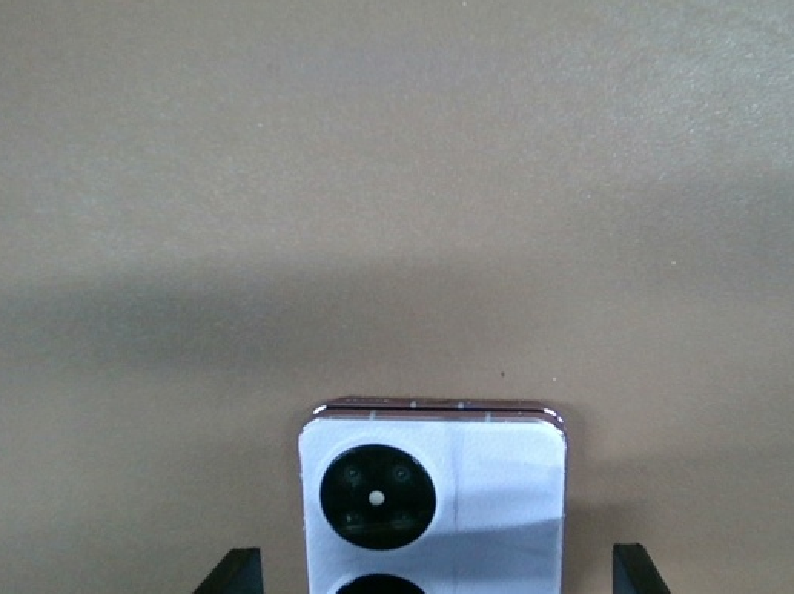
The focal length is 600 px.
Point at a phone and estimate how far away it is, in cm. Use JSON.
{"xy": [435, 505], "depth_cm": 16.0}
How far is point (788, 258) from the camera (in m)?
0.158
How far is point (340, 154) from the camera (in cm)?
15.6
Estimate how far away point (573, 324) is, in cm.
16.4
